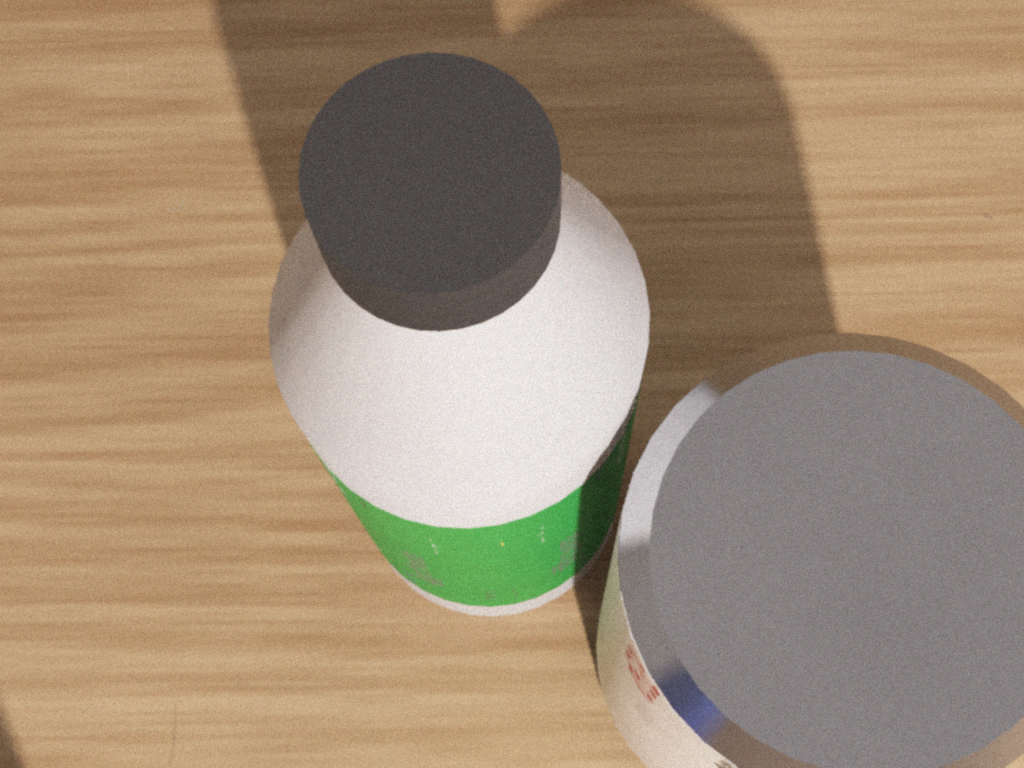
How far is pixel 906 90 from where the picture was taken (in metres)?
0.352

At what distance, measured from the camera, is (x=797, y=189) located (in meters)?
0.345

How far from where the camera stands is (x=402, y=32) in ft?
1.182

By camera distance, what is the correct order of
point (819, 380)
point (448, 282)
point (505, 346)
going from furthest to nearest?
point (819, 380) → point (505, 346) → point (448, 282)

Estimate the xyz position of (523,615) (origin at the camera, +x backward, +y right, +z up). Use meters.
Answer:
(-0.318, 0.003, -0.050)

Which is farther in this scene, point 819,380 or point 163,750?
point 163,750

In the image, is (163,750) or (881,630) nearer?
(881,630)

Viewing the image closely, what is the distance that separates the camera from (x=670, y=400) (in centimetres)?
33.1

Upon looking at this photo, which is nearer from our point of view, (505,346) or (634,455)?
(505,346)

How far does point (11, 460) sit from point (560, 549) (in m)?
0.141

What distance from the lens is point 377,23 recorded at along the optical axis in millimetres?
361

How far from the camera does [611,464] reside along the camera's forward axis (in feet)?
0.770

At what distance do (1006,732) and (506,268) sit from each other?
0.302 ft

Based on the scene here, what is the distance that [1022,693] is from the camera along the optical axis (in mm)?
192

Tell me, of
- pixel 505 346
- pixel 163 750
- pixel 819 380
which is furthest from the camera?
pixel 163 750

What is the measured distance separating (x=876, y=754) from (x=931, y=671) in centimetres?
1.3

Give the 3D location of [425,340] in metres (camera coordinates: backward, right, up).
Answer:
(-0.181, -0.011, 0.005)

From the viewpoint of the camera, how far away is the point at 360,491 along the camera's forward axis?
8.62 inches

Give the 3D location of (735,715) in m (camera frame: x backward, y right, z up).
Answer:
(-0.192, 0.029, -0.044)

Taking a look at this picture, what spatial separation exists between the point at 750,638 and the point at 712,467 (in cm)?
2.4

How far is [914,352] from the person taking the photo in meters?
0.208

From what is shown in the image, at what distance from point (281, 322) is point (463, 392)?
0.035 m

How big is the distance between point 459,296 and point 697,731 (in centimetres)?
7.1
